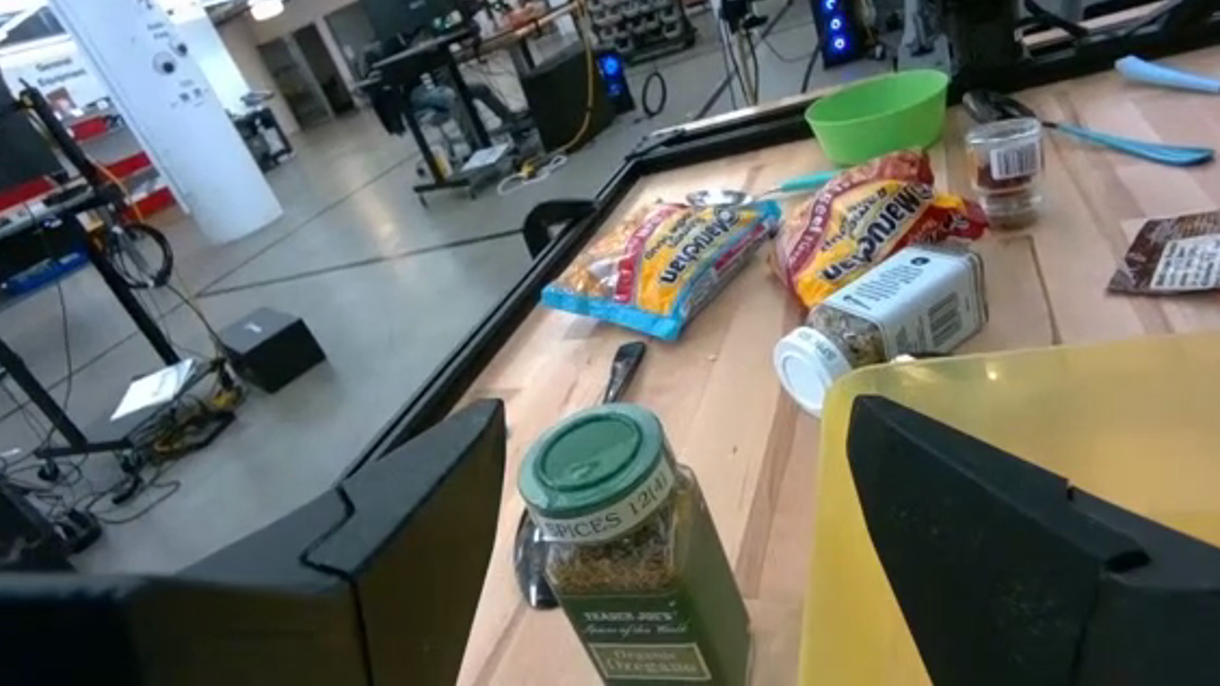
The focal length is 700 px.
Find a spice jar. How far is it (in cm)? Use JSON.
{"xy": [913, 308], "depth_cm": 32.5}
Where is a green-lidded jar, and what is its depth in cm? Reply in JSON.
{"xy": [639, 574], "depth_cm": 20.0}
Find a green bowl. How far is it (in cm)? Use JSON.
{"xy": [874, 120], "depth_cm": 55.8}
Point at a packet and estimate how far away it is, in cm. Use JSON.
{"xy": [658, 265], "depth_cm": 46.5}
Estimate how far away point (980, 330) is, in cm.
35.5
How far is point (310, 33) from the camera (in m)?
5.709
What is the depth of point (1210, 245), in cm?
33.7
